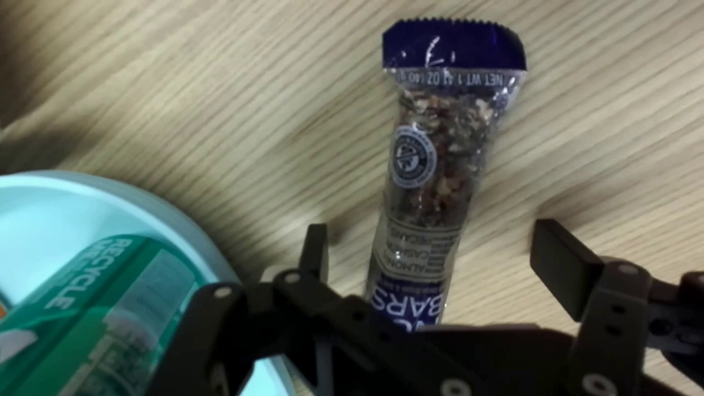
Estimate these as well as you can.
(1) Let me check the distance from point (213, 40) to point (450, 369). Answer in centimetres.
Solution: Close to 12.6 cm.
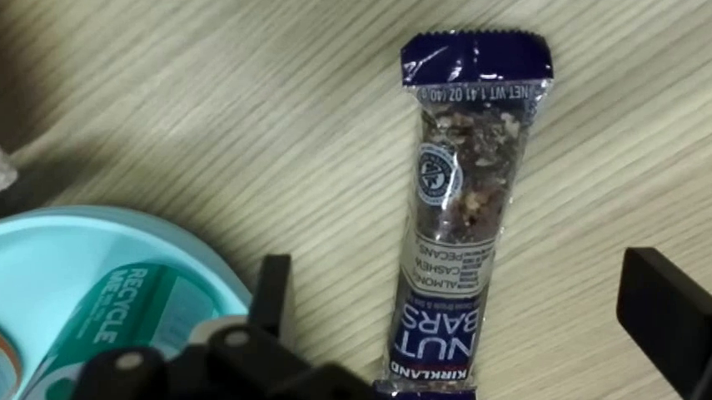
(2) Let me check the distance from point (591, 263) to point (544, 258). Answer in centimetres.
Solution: Close to 1.8 cm.
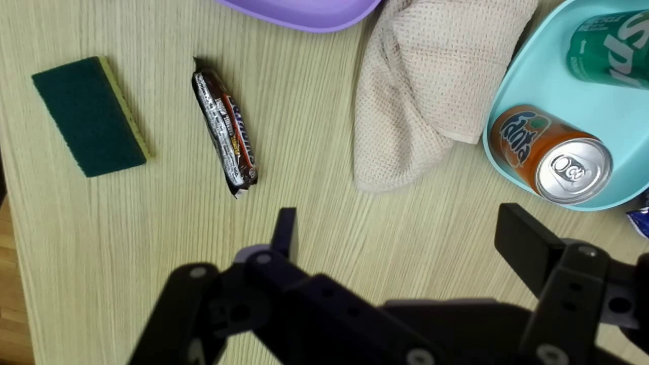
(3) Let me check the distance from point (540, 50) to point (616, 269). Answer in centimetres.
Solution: Close to 29.0 cm.
